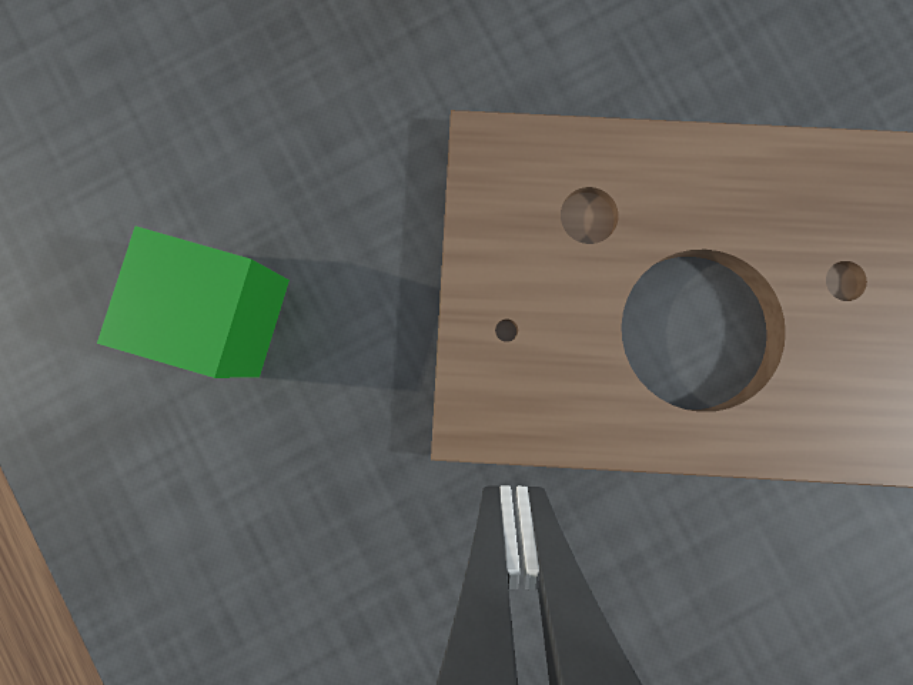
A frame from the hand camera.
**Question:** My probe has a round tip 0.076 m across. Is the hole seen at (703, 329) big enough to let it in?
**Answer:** No.

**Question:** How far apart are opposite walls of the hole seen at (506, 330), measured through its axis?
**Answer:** 0.007 m.

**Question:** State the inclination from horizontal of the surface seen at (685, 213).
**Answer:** 0°.

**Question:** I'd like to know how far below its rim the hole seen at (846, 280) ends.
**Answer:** 0.004 m.

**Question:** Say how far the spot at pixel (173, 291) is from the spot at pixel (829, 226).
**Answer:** 0.193 m.

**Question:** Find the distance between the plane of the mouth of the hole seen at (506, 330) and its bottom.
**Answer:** 0.005 m.

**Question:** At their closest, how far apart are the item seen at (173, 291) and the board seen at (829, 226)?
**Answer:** 0.050 m.

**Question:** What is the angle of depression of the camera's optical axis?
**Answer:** 86°.

